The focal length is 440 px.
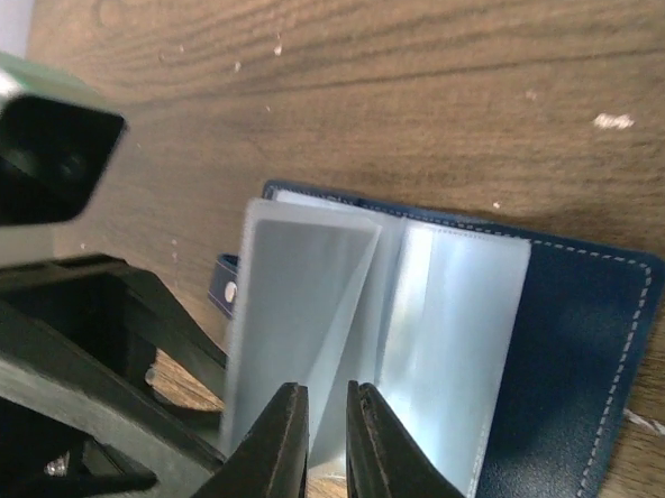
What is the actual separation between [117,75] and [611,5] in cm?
33.9

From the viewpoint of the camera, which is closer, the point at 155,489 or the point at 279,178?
the point at 155,489

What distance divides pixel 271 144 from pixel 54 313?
0.12 m

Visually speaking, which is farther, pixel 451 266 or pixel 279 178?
pixel 279 178

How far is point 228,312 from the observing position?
0.19m

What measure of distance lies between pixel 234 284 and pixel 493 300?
107 mm

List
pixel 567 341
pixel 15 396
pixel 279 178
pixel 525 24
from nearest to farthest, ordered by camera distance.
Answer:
pixel 15 396 < pixel 567 341 < pixel 525 24 < pixel 279 178

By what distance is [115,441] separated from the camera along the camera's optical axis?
0.10 meters

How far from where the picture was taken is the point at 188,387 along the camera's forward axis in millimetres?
241

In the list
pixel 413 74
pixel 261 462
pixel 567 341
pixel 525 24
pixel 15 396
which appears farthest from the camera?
pixel 413 74

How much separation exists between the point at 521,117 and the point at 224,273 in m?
0.14

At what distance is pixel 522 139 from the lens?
142 mm

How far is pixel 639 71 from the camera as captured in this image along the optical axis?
4.90 inches

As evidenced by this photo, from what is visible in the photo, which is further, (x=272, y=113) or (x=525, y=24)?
(x=272, y=113)

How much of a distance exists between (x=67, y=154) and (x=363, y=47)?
125 mm

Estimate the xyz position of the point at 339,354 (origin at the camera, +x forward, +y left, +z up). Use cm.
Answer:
(15.3, -0.2, -3.7)

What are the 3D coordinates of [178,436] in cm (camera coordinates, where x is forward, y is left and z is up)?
(10.6, 3.8, -4.6)

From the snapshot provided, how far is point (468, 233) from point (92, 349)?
0.460 feet

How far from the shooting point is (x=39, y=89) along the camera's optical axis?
0.348 feet

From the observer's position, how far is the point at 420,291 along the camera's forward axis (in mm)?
154

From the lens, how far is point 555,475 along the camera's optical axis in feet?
0.40

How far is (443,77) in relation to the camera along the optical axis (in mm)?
163

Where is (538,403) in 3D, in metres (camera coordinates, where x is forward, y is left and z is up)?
(0.128, -0.060, -0.045)
